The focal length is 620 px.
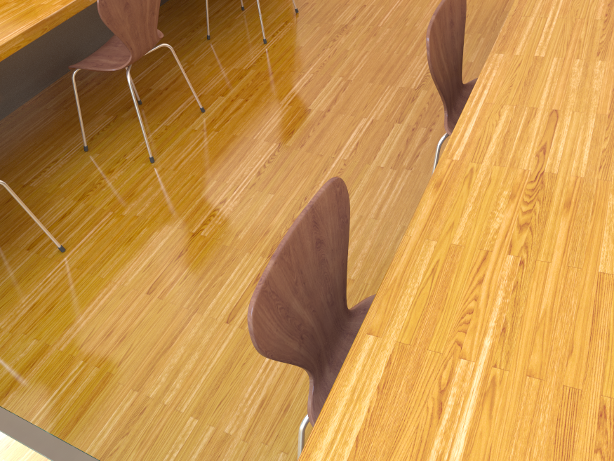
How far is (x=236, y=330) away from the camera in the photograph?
5.99 feet

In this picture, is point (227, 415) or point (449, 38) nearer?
point (227, 415)

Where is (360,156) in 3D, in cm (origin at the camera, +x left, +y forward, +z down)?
(-21, 242, -29)

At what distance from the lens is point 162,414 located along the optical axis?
1639 millimetres

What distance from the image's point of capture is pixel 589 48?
1.59 meters

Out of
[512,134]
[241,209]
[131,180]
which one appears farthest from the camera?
[131,180]

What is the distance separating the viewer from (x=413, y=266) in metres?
1.09

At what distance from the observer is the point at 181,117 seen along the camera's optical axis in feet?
9.29

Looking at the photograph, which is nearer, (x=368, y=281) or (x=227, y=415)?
(x=227, y=415)

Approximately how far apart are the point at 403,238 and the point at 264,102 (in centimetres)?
184

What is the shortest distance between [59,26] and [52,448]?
305cm

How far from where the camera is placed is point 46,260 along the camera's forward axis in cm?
218

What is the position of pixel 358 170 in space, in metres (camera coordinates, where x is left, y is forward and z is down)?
(-0.20, 2.35, -0.23)

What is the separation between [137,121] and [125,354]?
139 centimetres

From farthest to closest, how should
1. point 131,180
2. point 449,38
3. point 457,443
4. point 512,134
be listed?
point 131,180, point 449,38, point 512,134, point 457,443

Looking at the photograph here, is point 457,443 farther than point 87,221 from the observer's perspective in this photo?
No

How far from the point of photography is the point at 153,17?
2442mm

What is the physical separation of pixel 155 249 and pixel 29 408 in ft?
2.17

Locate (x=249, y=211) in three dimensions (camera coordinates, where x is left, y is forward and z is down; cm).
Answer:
(21, 225, -7)

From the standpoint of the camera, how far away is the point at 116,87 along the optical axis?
316cm

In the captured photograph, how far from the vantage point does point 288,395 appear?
5.36 feet

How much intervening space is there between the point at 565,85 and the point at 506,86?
13 cm

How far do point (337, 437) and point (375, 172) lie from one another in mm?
1567
